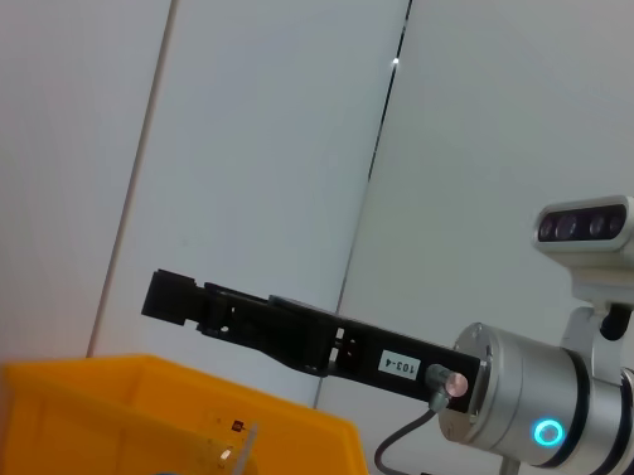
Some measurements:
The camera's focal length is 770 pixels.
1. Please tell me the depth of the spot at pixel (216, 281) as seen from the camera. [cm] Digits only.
67.4
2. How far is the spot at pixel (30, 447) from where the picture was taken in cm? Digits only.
47.2
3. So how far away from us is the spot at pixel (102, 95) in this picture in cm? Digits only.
50.7
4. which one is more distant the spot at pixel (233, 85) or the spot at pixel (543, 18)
spot at pixel (543, 18)
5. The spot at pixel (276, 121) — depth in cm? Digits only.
69.5
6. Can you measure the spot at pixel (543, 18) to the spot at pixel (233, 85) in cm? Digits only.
38.9
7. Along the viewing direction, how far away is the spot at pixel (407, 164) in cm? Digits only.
88.6
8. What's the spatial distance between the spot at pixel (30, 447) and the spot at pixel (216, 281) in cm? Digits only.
23.6
